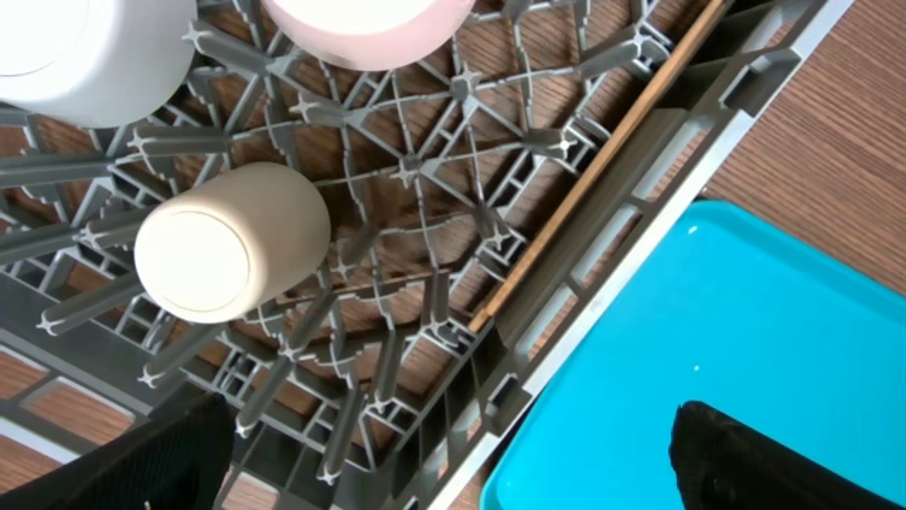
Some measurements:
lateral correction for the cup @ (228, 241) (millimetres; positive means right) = -94
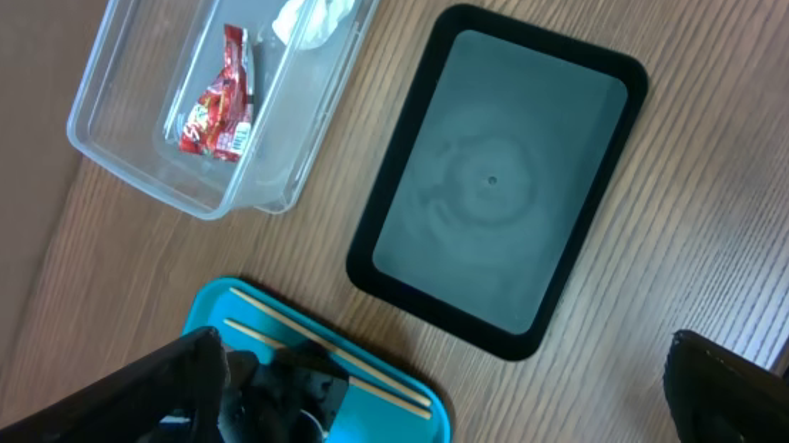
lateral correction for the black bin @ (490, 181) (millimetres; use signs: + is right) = 42
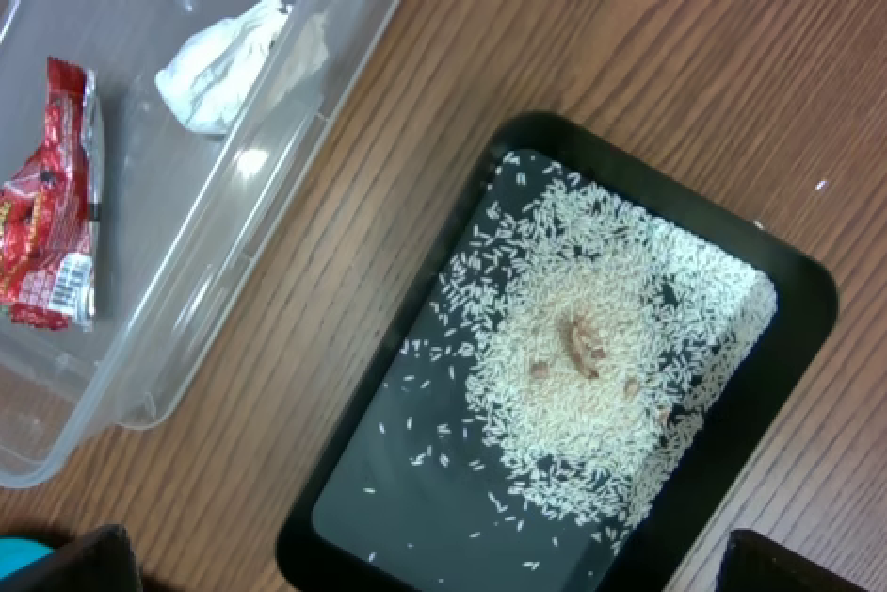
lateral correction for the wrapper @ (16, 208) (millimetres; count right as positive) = -200
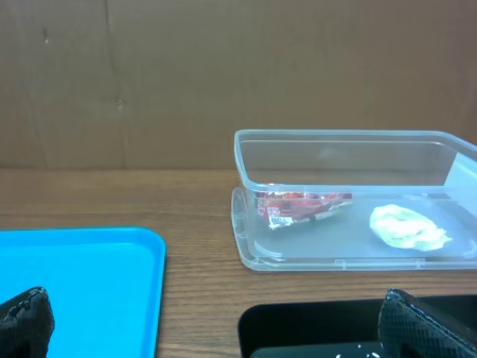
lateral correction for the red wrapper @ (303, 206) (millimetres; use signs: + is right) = 89
